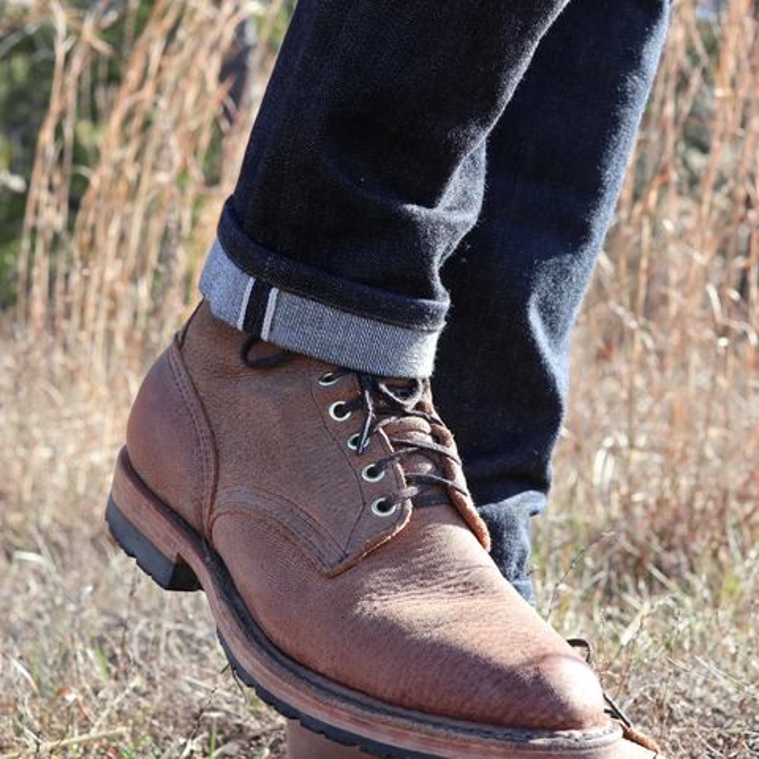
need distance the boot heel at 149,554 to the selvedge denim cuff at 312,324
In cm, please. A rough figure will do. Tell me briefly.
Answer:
They're about 16 centimeters apart.
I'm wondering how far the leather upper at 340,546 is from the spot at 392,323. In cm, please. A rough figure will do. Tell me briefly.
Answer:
About 10 centimeters.
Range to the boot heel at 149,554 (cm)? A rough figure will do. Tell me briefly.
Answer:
Approximately 101 centimeters.
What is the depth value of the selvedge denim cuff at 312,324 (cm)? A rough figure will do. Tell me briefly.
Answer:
I'd estimate 94 centimeters.
